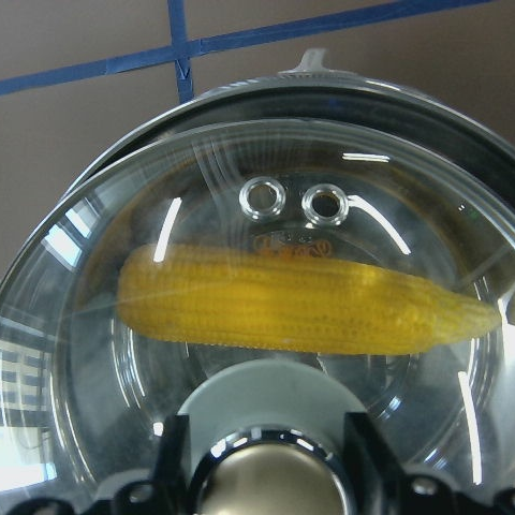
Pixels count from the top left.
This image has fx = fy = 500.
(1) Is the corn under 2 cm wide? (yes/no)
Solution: no
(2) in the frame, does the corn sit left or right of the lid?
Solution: left
